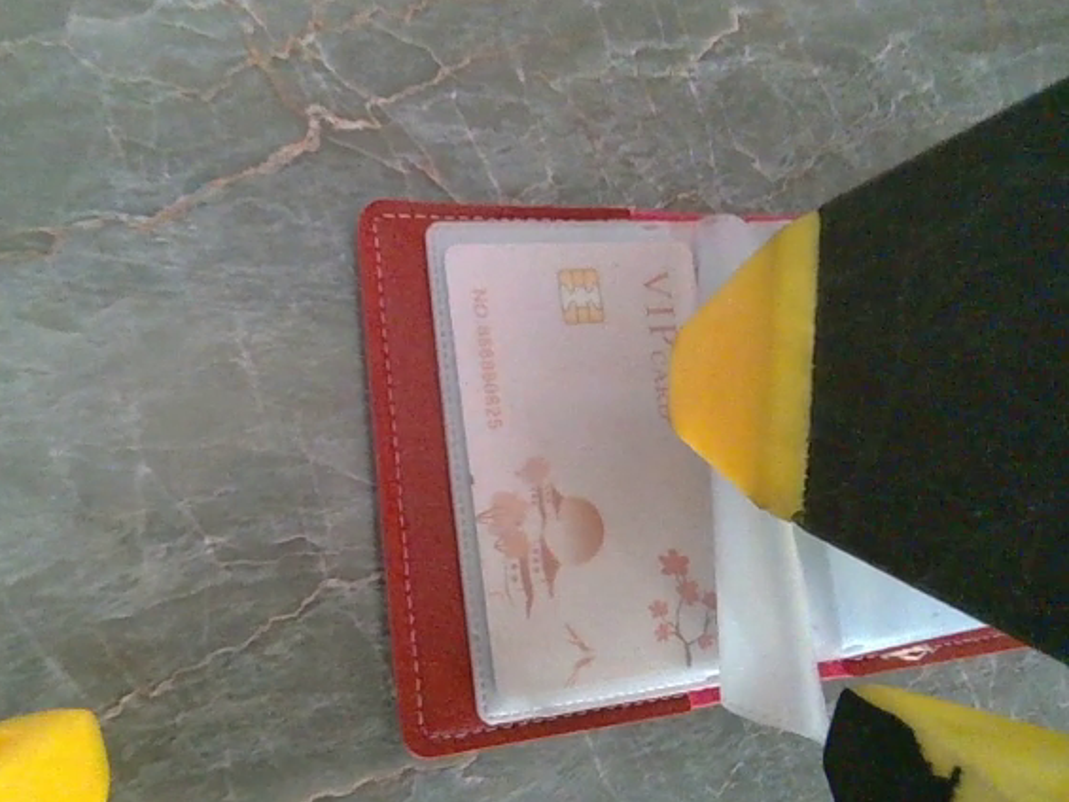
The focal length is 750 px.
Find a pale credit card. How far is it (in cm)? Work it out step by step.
Pixel: (583, 502)
Edges: (558, 223), (597, 704)
Span in pixels = sqrt((597 - 558)^2 + (704 - 223)^2) = 483 px
True span ≈ 9.5 cm
Depth = focal length * true span / span in pixels = 750 * 9.5 / 483 = 14.8 cm
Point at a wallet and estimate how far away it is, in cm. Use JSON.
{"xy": [583, 581], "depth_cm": 14.3}
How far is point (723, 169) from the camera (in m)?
0.171
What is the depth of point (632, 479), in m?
0.148
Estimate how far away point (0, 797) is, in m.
0.075
